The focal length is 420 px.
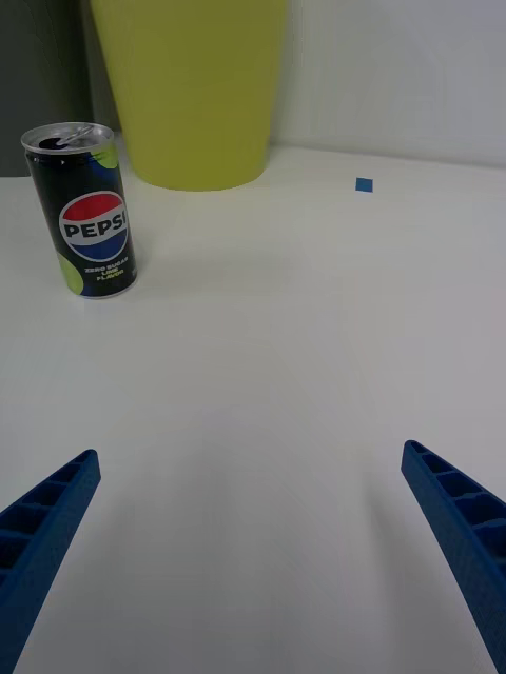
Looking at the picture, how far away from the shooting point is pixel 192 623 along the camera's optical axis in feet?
0.494

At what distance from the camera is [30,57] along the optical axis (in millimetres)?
382

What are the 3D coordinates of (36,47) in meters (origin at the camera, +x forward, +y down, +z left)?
(0.380, -0.272, 0.197)

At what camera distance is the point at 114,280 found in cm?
28.6

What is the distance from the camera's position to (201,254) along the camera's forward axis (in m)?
0.343

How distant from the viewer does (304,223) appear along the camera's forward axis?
1.284 feet

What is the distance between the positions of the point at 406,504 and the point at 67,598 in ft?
0.480

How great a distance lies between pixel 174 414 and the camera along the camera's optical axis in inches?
8.69

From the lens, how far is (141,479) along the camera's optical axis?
19.2 cm

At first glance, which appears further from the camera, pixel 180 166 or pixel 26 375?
pixel 180 166

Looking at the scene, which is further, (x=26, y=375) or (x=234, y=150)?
(x=234, y=150)

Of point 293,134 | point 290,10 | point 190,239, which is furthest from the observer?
point 293,134

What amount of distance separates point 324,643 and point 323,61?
559 millimetres

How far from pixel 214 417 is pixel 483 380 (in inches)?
6.45

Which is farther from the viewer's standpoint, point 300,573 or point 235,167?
point 235,167

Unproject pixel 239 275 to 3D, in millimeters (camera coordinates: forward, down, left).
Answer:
(322, -50, 7)

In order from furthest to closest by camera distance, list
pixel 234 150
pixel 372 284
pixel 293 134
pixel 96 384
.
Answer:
pixel 293 134 > pixel 234 150 > pixel 372 284 > pixel 96 384

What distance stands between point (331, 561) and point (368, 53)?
1.744 ft

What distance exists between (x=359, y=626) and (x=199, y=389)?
0.133 meters

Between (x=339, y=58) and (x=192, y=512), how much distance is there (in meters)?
0.523

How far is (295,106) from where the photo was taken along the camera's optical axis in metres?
0.524

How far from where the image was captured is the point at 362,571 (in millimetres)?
167

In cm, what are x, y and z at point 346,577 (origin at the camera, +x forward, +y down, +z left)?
(16.5, 9.6, -3.9)
